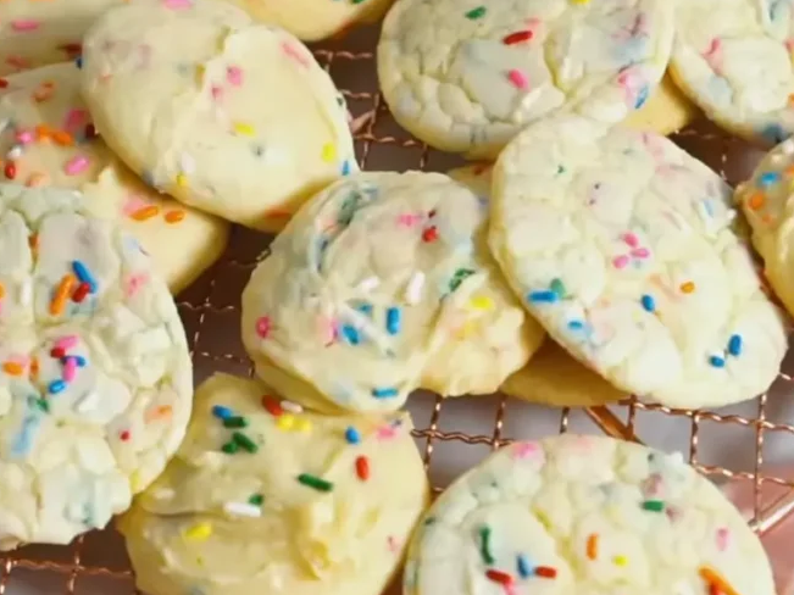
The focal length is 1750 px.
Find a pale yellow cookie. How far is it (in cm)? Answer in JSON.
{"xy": [276, 517], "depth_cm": 33.3}
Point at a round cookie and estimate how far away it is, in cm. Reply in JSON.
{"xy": [12, 363], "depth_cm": 33.3}
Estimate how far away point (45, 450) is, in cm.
33.0
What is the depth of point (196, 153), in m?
0.348
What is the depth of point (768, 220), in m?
0.354
